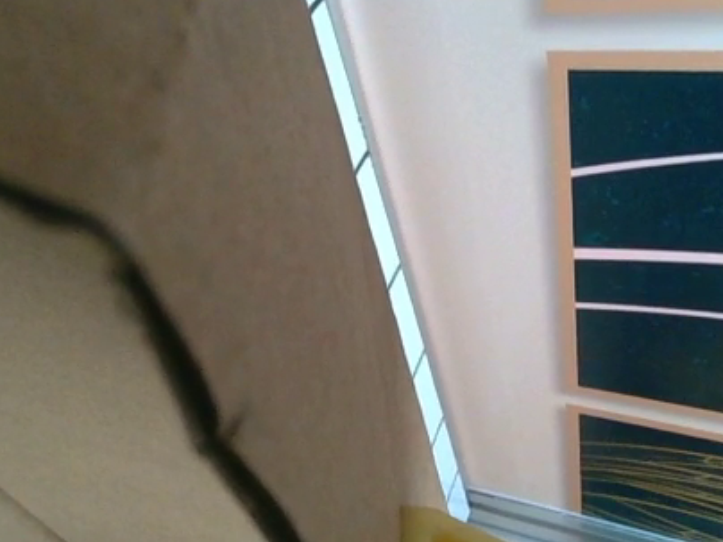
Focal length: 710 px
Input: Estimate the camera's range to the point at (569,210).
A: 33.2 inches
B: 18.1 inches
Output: B
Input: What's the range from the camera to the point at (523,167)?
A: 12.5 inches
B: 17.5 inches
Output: B
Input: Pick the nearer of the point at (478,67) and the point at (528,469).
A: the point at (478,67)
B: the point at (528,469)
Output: A
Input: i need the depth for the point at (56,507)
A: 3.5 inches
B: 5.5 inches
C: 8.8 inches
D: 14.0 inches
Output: C
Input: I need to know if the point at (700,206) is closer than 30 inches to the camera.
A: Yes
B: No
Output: A
